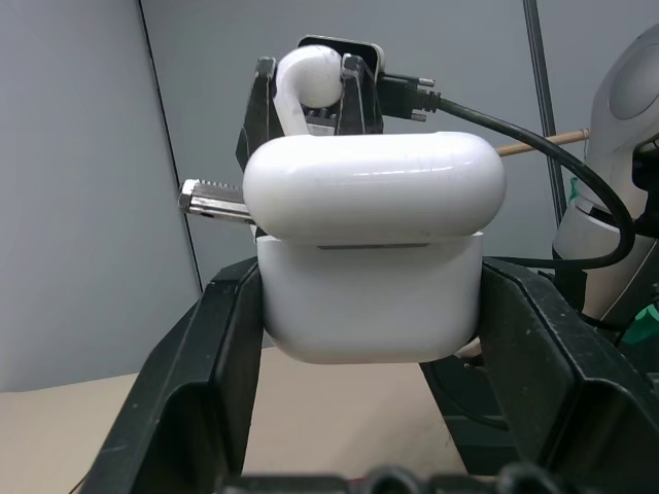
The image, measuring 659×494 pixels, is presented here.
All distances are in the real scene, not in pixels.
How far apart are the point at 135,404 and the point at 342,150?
5.4cm

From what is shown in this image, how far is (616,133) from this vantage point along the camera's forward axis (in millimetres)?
248

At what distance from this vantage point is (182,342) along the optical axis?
6.5cm

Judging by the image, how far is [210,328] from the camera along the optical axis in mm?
68

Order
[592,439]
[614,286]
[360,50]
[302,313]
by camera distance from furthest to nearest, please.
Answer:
[614,286] → [360,50] → [302,313] → [592,439]

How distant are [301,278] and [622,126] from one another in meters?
0.256

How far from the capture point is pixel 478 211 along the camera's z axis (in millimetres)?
74

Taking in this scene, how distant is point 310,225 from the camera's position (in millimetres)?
76

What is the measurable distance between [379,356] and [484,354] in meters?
0.022

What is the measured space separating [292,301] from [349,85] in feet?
0.247

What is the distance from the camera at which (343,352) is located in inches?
3.47

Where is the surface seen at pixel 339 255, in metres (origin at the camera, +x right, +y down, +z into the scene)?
(0.002, 0.001, 0.086)

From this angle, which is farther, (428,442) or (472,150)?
(428,442)

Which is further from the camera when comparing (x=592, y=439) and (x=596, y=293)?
(x=596, y=293)

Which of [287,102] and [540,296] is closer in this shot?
[540,296]

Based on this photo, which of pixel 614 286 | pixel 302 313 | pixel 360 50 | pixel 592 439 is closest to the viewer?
pixel 592 439

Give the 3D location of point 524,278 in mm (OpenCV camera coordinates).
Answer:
(37, 6, 77)

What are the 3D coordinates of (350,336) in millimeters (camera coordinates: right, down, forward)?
(5, 19, 88)

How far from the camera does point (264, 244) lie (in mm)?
85

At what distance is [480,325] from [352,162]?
0.156 feet

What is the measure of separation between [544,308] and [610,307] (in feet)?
0.904

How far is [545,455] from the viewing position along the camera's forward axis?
2.59 inches

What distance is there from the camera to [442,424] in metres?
0.394
